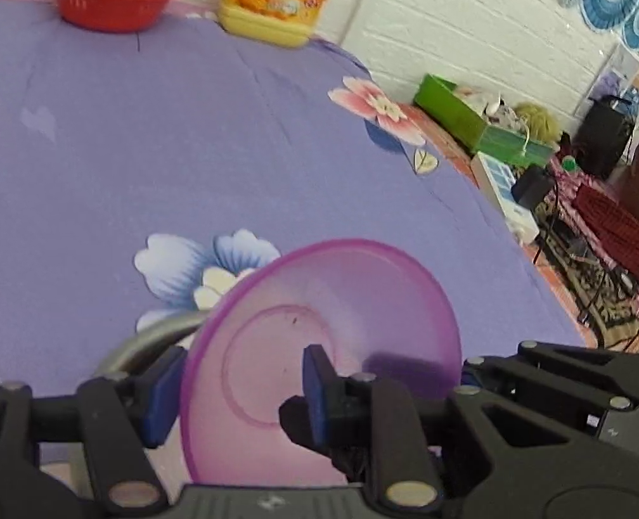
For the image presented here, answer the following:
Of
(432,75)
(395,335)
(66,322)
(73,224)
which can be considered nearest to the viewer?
(395,335)

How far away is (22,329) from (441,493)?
216mm

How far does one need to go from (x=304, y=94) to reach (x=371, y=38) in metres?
0.378

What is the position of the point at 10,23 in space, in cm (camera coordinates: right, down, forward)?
(-35.7, -27.7, 41.5)

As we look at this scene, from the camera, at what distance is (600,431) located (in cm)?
10.9

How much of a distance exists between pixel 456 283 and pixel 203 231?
206 mm

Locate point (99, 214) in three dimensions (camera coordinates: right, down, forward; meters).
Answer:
(-0.139, -0.028, 0.276)

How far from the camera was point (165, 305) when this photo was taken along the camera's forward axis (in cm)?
25.1

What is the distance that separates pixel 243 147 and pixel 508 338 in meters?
0.275

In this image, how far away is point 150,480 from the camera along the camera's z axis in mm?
62

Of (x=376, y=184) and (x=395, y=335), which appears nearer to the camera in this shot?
(x=395, y=335)

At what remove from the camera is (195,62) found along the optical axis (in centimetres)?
49.6

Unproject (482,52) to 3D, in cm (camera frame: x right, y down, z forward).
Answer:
(36.9, -45.2, 93.5)

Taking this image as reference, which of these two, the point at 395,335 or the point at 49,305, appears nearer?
the point at 395,335

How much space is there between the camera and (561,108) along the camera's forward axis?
1180 millimetres

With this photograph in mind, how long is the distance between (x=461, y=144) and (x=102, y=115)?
68.9 centimetres

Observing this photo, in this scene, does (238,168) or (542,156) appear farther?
(542,156)

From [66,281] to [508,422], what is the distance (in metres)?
0.229

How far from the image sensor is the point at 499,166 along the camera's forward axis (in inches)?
30.99

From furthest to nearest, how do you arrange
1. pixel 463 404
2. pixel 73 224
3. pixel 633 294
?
pixel 633 294
pixel 73 224
pixel 463 404

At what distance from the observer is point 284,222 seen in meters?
0.347

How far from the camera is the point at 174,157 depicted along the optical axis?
1.147 feet

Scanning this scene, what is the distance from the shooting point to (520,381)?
0.153 meters
